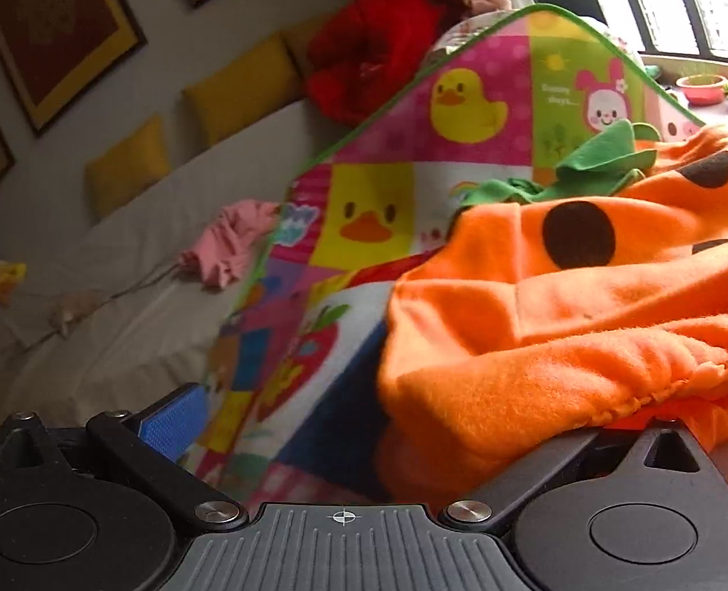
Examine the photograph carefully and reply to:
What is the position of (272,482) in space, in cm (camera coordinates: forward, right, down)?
(25.6, -5.8, 12.2)

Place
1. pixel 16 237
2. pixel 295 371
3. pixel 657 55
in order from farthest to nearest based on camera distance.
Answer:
pixel 657 55
pixel 16 237
pixel 295 371

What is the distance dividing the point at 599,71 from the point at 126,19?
1520mm

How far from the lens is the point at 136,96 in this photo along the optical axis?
128.9 centimetres

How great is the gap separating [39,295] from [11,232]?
432 millimetres

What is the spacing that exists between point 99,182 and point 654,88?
1.72 m

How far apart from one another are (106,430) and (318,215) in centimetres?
72.3

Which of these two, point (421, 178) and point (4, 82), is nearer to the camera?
point (421, 178)

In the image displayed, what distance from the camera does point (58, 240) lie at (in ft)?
5.04

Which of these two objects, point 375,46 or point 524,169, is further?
point 375,46

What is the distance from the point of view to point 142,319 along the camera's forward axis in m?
0.97

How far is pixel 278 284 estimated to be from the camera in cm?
75.7

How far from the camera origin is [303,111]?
1.14 metres

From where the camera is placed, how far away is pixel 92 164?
1.38m

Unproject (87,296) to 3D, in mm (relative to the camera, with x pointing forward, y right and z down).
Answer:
(1323, -998, 11)

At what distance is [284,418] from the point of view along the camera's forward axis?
12.41 inches

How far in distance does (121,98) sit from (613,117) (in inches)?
61.69

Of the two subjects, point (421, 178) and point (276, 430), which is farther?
point (421, 178)

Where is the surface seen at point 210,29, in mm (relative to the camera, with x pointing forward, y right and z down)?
(1185, -511, -906)

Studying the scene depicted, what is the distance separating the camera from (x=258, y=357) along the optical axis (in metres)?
0.59

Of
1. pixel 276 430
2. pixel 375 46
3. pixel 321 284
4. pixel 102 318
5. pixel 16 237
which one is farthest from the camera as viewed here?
pixel 16 237

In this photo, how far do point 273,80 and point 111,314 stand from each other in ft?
2.94

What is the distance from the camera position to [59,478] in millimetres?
59
